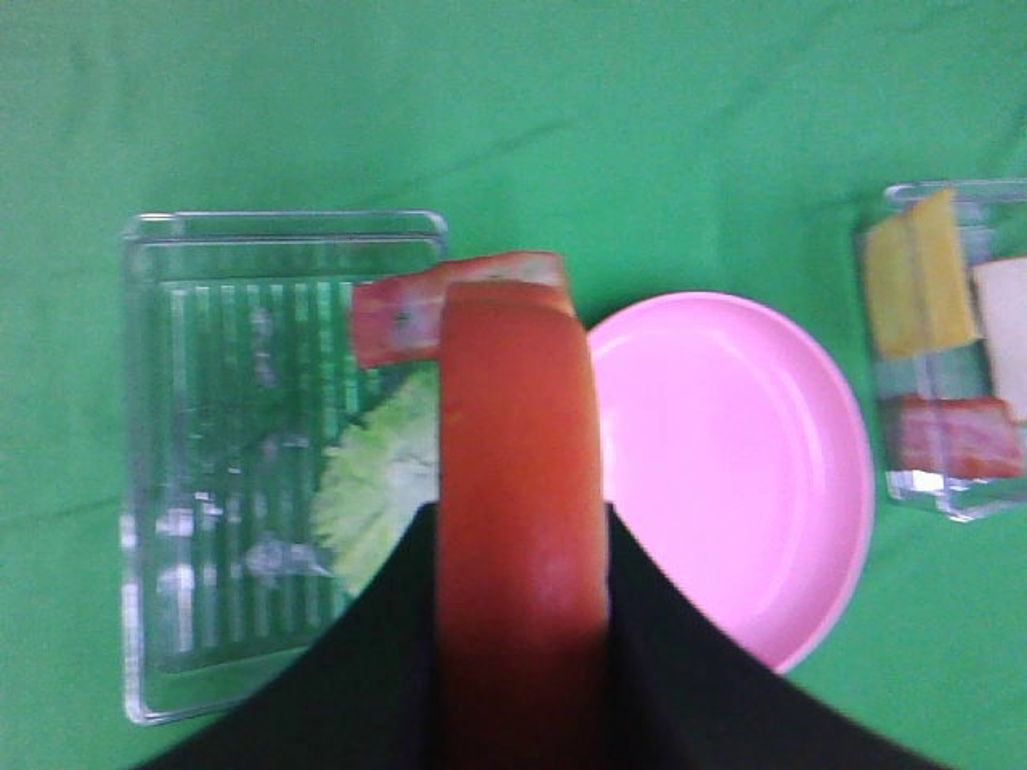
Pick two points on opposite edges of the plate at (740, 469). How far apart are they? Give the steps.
Real size ≈ 20.0 cm
Opposite edges: (627, 309), (848, 598)
Apparent size = sqrt((848 - 627)^2 + (598 - 309)^2) = 364 px
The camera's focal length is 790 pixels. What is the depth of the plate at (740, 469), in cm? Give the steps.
Depth = focal length * real size / apparent size = 790 * 20.0 / 364 = 43.4 cm
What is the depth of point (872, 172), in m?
0.52
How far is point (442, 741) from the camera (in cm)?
8.2
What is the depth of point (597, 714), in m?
0.08
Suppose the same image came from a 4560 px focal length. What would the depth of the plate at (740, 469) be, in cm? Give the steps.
Depth = focal length * real size / apparent size = 4560 * 20.0 / 364 = 250.5 cm
